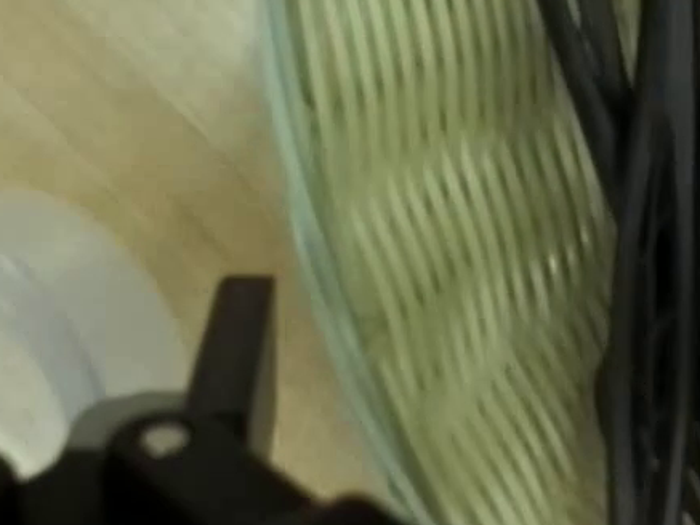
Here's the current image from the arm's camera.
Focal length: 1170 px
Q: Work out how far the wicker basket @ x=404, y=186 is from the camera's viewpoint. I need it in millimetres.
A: 191 millimetres
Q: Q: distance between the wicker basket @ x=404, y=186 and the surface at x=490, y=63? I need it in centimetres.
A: 3.0 centimetres
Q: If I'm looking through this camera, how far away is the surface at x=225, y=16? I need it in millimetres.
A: 224 millimetres
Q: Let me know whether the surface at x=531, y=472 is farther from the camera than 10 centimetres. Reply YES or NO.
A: YES
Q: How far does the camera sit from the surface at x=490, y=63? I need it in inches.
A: 8.0 inches
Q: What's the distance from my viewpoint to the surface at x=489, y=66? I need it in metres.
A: 0.204 metres
